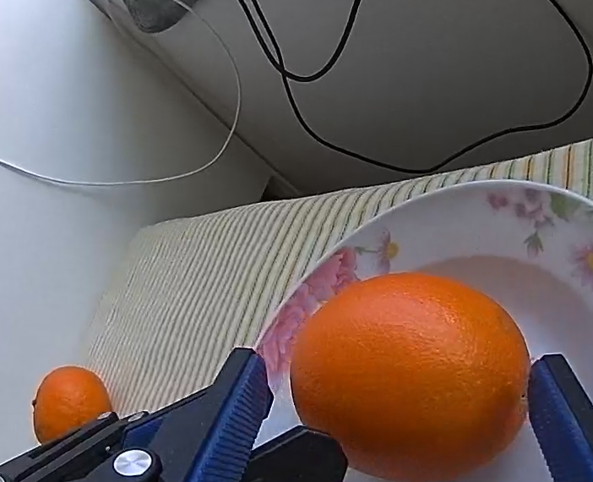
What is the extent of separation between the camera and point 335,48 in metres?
0.45

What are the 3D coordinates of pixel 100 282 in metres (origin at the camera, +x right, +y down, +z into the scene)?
(-0.212, 0.045, 0.532)

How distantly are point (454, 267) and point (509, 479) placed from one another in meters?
0.08

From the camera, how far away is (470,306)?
0.12 meters

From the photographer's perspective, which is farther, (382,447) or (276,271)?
(276,271)

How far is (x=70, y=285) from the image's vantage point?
509 millimetres

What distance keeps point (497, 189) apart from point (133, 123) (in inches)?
19.08

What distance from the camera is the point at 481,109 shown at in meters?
0.44

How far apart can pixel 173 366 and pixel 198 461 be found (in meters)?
0.27

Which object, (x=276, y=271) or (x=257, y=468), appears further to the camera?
(x=276, y=271)

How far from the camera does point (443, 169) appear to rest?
1.751 ft

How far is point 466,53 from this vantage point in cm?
39.5

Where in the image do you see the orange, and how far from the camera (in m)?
[411, 376], 0.112 m

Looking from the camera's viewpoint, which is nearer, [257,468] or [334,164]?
[257,468]

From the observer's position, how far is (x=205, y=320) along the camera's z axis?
0.34 m

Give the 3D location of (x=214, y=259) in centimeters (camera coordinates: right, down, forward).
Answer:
(-6.1, 1.3, 37.9)

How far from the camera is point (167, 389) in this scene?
328 mm

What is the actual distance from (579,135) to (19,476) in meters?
0.47
